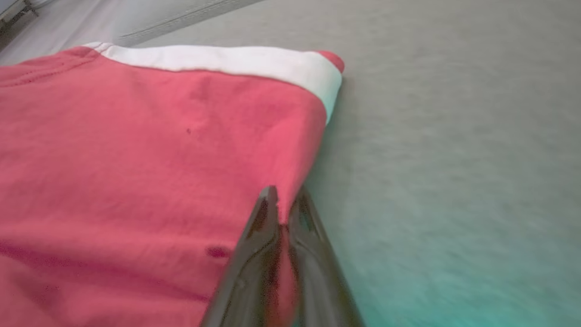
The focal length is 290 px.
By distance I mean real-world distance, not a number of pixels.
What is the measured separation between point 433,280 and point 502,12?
0.467 feet

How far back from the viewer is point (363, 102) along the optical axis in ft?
0.414

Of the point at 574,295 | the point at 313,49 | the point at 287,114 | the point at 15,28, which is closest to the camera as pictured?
the point at 574,295

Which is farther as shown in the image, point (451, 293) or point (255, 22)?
point (255, 22)

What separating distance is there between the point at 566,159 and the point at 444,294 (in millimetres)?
60

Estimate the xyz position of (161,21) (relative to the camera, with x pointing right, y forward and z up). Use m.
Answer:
(-0.178, 0.401, 0.196)

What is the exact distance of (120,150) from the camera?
0.134m

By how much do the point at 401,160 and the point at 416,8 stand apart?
112mm

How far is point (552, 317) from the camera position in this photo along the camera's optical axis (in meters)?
0.068

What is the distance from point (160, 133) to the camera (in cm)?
13.5

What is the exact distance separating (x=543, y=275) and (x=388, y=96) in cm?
7.9

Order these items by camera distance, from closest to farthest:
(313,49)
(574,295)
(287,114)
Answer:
(574,295)
(287,114)
(313,49)

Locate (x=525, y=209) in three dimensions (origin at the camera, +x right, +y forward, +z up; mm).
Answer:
(68, 85, -13)

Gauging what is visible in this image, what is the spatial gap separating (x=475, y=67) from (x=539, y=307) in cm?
9.4

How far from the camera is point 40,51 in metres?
1.609

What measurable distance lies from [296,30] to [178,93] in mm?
86

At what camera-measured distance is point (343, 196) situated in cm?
10.0

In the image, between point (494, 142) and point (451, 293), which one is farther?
point (494, 142)

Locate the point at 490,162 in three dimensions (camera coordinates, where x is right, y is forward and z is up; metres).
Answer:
(0.065, 0.096, 0.000)

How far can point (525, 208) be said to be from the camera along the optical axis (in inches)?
3.34

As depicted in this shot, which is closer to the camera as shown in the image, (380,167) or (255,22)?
(380,167)

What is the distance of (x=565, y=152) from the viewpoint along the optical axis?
0.092 meters

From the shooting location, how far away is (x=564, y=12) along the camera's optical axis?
136 millimetres
